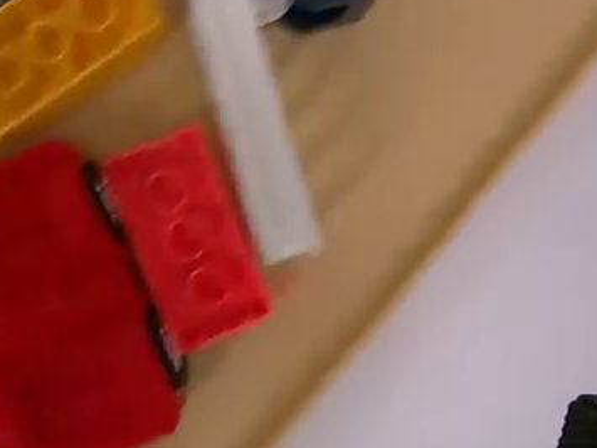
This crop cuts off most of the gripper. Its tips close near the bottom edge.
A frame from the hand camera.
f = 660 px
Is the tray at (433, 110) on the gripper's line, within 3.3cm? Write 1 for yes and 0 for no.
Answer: 0
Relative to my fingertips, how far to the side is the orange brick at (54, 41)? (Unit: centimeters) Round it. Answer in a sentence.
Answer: Laterally, the orange brick at (54, 41) lies away from the gripper tips by 6cm left.
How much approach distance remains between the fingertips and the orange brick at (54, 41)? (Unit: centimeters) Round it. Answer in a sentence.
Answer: The forward distance from the fingertips along the approach axis to the orange brick at (54, 41) is 13cm.
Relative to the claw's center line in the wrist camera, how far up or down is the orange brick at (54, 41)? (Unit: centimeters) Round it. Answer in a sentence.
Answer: The up/down offset of the orange brick at (54, 41) from the tool axis, in the gripper frame, is 3cm up.
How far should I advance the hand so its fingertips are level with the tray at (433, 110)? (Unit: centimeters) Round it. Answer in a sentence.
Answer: To be level with the tray at (433, 110), the gripper must still advance 13cm.
